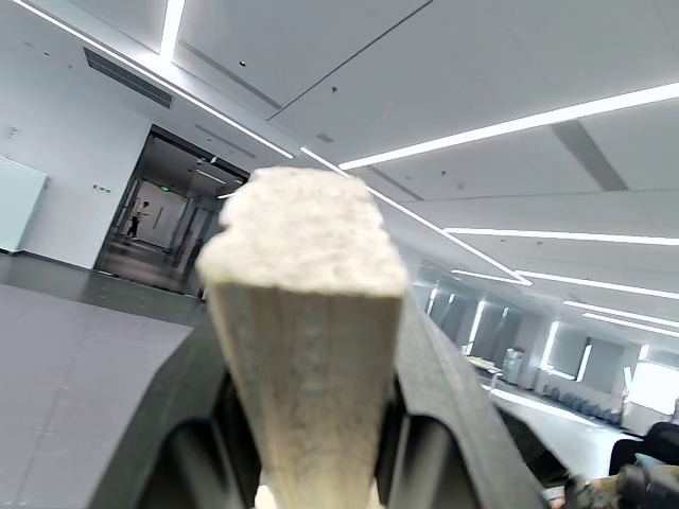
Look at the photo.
lens-to-point at (349, 330) distance (inches) ... 2
lens-to-point at (294, 298) distance (inches) ... 2
estimated 3D distance, the point at (326, 445) to the point at (358, 205) (inches) ... 2
measured distance the point at (349, 330) to the point at (258, 426) (inches) ... 1
